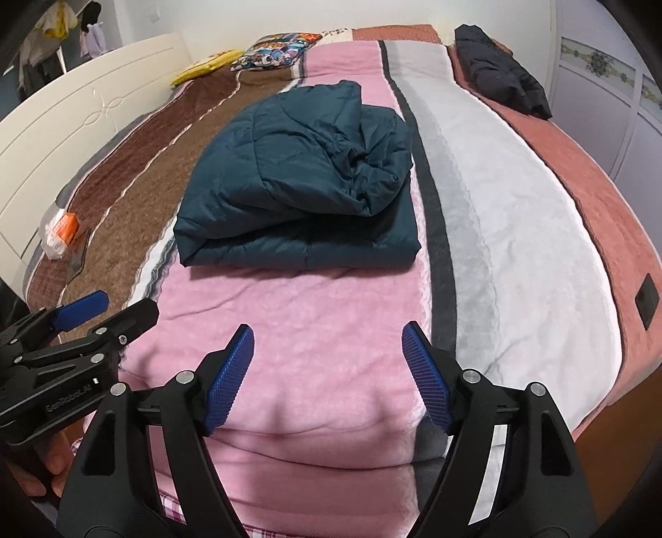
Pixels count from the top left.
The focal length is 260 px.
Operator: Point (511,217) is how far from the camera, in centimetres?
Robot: Depth: 30.5 cm.
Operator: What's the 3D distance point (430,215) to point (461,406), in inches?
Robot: Estimated: 11.9 in.
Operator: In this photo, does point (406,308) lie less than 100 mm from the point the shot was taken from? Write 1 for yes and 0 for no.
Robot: 0
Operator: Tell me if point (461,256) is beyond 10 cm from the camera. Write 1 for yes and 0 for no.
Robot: 1
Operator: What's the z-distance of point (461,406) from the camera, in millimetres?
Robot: It's 63 mm away.
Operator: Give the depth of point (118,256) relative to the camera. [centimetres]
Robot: I'd estimate 33.6 cm.
